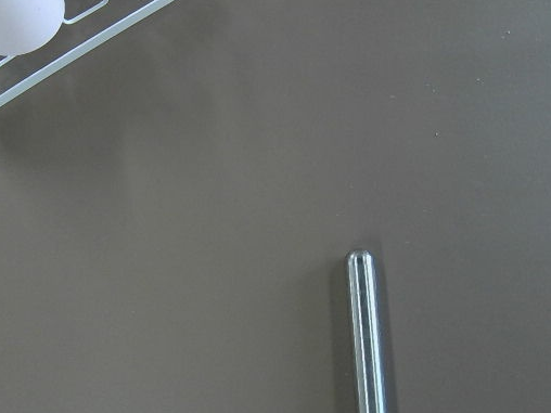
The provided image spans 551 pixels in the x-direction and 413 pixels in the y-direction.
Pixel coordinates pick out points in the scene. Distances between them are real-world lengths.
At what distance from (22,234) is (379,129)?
32.5 cm

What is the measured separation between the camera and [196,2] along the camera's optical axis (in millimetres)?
450

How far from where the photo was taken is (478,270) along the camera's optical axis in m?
0.43

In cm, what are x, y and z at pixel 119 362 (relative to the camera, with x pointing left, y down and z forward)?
(13.4, 13.4, 42.4)

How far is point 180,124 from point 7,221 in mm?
176

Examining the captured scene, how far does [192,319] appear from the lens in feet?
1.40

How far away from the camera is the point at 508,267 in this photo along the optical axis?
432 millimetres

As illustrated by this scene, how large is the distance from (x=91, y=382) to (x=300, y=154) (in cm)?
26.7

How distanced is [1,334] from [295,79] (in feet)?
1.11

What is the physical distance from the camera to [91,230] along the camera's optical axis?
0.43 metres

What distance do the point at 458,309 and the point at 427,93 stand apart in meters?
0.18

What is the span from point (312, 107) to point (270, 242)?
0.402 feet

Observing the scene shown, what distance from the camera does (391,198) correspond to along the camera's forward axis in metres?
0.44

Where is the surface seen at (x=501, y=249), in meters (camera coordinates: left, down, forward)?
(-0.190, 0.037, 0.433)

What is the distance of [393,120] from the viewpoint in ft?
1.45

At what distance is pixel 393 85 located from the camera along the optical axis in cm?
44.4

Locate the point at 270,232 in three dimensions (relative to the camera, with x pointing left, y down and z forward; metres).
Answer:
(0.004, 0.022, 0.433)

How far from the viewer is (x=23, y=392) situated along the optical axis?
0.42m
